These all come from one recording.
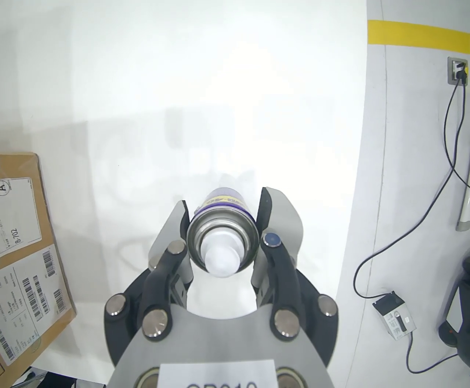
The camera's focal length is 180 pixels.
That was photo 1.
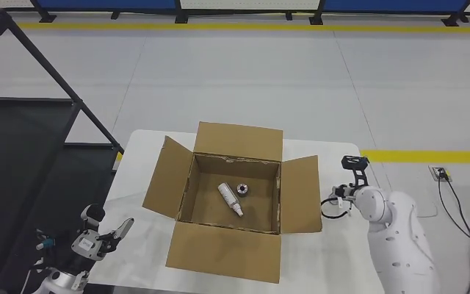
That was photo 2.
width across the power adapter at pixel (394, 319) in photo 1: 13.5 cm
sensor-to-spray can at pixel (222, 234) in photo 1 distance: 8.3 cm
